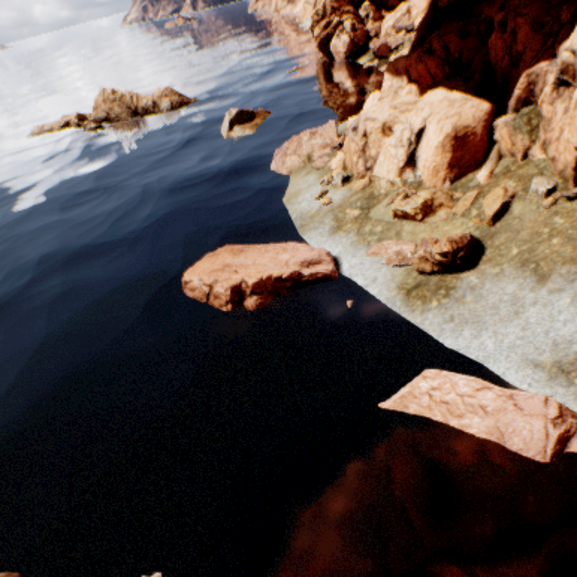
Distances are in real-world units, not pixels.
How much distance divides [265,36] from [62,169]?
50232mm

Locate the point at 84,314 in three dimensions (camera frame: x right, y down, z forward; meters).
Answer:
(-7.29, 0.98, 16.82)

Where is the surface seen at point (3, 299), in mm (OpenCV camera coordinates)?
(-11544, 510, 19060)

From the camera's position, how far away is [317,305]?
1457cm

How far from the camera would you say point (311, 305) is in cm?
1463

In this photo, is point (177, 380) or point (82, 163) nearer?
point (177, 380)

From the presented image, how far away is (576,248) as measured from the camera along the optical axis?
11763 mm

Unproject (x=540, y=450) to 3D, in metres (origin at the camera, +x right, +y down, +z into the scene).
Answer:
(4.74, 3.08, 8.86)

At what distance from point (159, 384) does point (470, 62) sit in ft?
49.4

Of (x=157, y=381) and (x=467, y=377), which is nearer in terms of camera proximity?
(x=467, y=377)

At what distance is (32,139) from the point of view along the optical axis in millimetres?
46813

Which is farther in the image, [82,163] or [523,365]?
[82,163]

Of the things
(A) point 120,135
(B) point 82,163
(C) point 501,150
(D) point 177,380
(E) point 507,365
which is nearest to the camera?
(E) point 507,365

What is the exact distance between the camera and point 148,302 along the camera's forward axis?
54.7 ft

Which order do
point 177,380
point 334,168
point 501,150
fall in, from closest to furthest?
point 177,380 < point 501,150 < point 334,168

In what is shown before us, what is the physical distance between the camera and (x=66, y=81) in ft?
274

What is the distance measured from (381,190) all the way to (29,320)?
13.7 m

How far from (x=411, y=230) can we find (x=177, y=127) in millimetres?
27831

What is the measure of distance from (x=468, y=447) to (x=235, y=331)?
7.39 meters

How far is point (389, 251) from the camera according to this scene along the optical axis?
1535cm

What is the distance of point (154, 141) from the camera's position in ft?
119

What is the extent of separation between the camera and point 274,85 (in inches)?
1713

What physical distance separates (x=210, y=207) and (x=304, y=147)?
6143mm
